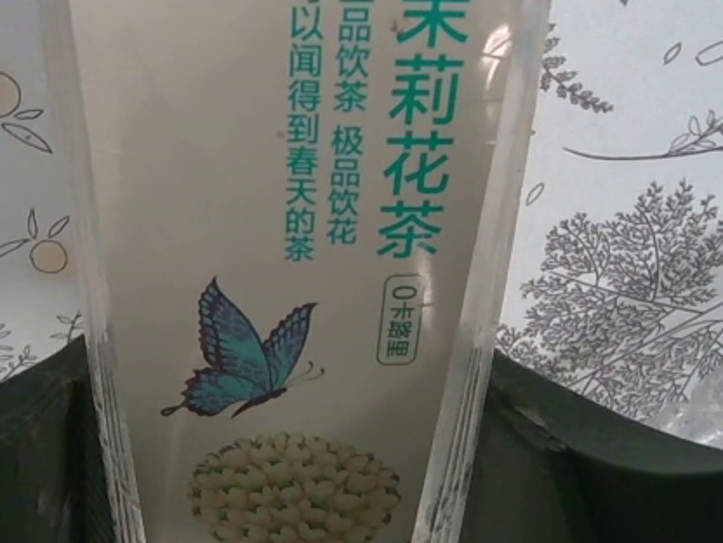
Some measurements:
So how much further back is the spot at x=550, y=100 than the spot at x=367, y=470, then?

around 5.0 centimeters

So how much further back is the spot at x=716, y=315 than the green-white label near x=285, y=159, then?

around 11.3 centimeters

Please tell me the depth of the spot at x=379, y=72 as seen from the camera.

around 6.7 centimeters

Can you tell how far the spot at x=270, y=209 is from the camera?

around 7.2 centimeters

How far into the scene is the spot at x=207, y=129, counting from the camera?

around 6.8 centimeters

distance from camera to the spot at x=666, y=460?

around 6.9 centimeters

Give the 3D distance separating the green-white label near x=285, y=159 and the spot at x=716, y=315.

around 15.0 centimeters

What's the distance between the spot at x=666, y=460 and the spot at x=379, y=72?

around 4.6 centimeters

